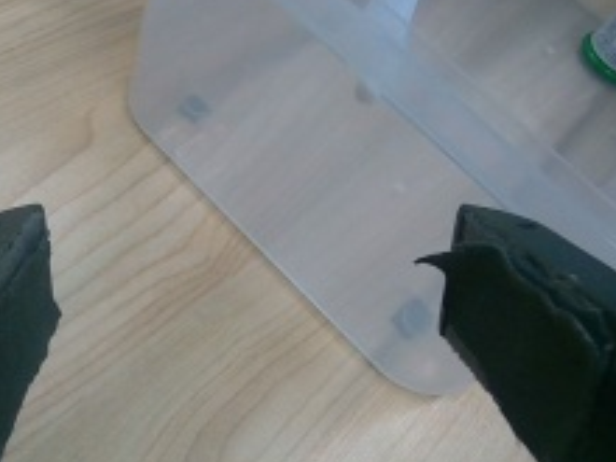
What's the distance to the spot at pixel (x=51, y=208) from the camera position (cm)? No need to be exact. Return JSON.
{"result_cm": 20}

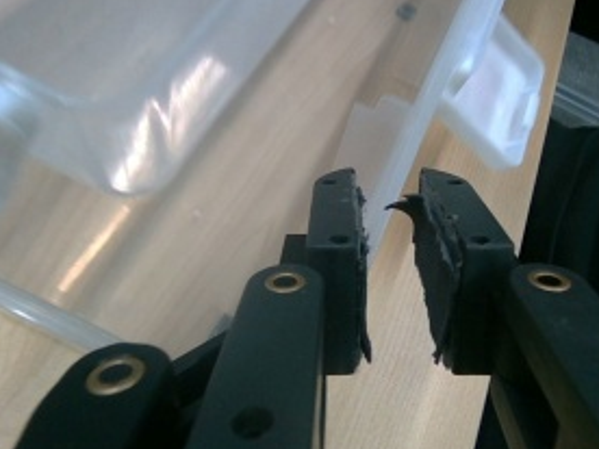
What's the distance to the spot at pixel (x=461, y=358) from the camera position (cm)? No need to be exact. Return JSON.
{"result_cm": 8}

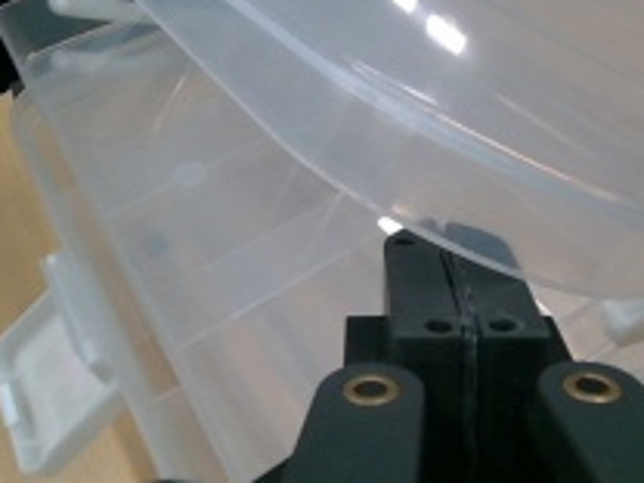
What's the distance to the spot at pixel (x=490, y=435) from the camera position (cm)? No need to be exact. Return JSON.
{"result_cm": 8}

